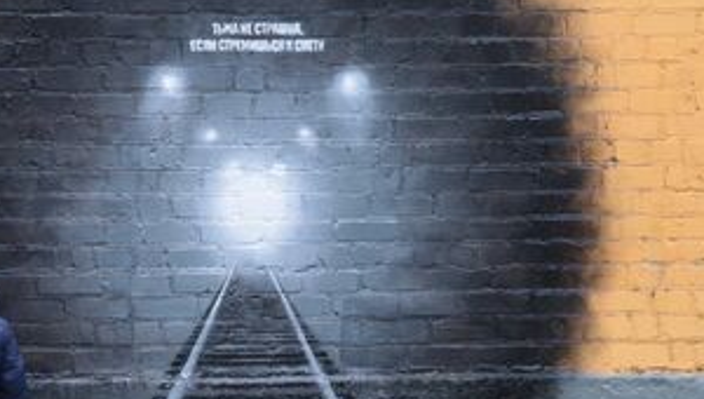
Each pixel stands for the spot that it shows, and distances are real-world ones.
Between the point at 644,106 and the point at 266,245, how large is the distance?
5.69 feet

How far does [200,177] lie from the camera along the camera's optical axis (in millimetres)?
6683

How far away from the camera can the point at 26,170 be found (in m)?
6.57

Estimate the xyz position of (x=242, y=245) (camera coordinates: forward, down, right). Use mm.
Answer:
(6680, 197, -471)

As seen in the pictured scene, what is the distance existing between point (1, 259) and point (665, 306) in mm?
2860

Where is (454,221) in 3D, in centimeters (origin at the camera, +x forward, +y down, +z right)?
(677, 10, 44)

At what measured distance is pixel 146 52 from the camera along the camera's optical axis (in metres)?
6.67

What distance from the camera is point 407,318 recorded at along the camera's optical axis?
6.73m

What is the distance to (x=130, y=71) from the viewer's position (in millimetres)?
6655

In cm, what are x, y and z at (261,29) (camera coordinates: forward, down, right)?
(674, -74, -39)

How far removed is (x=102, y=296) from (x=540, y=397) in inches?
76.3

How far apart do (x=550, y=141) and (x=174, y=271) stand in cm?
172

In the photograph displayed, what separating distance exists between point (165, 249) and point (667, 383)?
2230mm

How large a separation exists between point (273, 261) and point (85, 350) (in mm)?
895

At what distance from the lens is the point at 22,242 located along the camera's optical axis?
654 centimetres

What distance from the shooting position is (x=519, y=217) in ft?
22.2

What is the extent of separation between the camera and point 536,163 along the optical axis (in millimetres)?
6795

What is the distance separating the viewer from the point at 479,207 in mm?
6780
